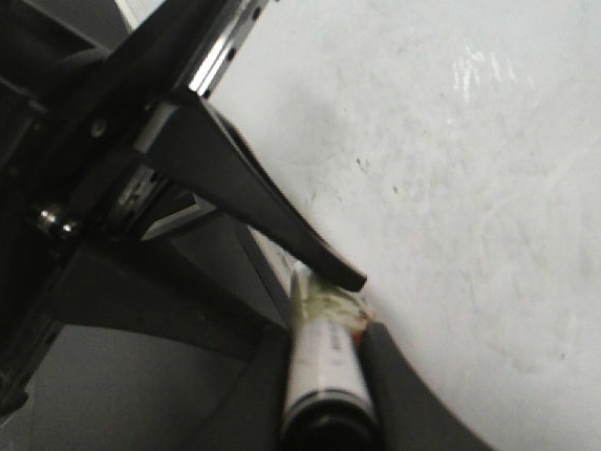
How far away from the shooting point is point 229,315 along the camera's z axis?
144mm

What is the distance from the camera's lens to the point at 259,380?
8.7 centimetres

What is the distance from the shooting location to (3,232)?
0.460 feet

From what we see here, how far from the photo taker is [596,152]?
17.1 centimetres

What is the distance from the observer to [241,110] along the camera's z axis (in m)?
0.317

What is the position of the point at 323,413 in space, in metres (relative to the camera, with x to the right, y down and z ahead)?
(0.003, 0.027, 0.074)

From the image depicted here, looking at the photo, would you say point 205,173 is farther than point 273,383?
Yes

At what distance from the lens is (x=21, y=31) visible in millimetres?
145

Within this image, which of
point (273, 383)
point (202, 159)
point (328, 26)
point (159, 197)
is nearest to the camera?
point (273, 383)

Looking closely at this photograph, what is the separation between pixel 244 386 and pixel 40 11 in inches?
5.23

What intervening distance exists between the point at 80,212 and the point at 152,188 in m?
0.026

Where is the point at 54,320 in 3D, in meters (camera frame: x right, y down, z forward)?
(-0.070, 0.027, 0.151)

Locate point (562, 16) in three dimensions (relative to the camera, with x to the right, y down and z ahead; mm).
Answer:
(93, -74, 180)

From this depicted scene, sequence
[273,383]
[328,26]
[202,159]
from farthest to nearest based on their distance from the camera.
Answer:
[328,26] → [202,159] → [273,383]

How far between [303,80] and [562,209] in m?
0.152

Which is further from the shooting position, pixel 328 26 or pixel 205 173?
pixel 328 26

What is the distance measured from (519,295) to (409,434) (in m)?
0.135

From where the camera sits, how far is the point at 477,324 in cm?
19.8

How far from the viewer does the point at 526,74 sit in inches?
7.43

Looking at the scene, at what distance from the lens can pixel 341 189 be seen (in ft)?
0.830

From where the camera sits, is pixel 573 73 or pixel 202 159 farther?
pixel 573 73

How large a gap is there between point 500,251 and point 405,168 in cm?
5.6

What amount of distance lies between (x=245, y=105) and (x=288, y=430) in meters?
0.261
